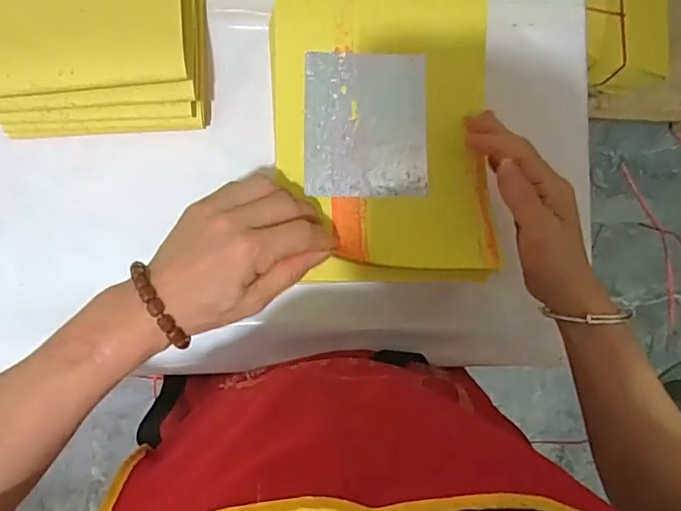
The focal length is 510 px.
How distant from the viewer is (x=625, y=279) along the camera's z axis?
1.42 m

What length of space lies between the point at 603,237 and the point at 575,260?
1.22 metres

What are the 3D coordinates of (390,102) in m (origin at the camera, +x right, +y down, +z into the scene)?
(0.037, -0.113, 0.370)

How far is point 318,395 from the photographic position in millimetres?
284

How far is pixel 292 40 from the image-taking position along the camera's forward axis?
0.36 metres

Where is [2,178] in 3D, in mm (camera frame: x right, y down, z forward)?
(-279, -64, 423)

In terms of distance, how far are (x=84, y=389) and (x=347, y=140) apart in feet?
0.75

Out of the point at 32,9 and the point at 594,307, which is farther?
the point at 32,9

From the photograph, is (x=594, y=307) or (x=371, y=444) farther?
(x=594, y=307)

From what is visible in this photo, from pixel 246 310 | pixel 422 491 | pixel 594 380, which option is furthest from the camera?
pixel 594 380

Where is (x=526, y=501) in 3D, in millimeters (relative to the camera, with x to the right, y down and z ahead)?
(66, 86, 182)

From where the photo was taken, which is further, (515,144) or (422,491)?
(515,144)

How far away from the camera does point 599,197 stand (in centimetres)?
141.4

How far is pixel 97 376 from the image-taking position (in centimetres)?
28.0

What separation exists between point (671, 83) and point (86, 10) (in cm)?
150.3

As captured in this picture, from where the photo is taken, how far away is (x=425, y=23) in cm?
36.7

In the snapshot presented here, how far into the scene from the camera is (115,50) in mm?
358

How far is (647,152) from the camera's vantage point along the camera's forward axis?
1.40 metres

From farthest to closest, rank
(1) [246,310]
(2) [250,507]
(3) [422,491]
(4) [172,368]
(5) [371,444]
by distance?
(4) [172,368], (1) [246,310], (5) [371,444], (3) [422,491], (2) [250,507]

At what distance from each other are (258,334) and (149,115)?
0.20m

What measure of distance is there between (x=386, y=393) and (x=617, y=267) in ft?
4.42

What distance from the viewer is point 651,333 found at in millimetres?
1438

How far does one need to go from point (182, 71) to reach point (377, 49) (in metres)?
0.14
